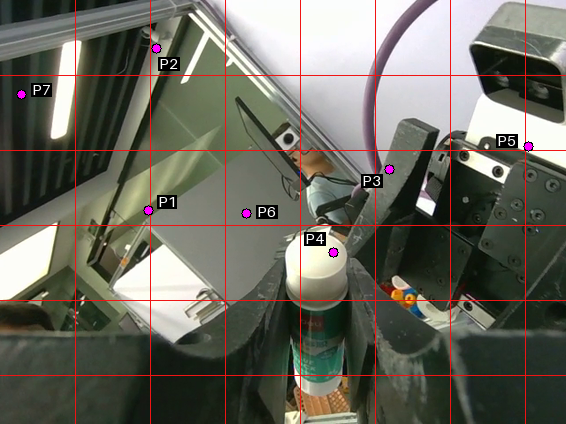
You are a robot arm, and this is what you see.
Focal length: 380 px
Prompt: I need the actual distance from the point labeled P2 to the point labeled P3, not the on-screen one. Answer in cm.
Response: Roughly 315 centimeters in a straight line.

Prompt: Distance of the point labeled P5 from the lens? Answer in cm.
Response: The point labeled P5 sits about 17 centimeters away.

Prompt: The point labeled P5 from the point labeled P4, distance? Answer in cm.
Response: They're about 12 centimeters apart.

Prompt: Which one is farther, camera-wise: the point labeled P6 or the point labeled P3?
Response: The point labeled P6, I'd say.

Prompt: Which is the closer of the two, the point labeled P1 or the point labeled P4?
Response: The point labeled P4 is in front.

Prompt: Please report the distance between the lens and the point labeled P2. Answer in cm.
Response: 295 centimeters or so.

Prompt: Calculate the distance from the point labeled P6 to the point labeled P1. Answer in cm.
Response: About 237 centimeters.

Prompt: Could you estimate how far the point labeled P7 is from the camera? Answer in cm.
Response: That's 263 centimeters.

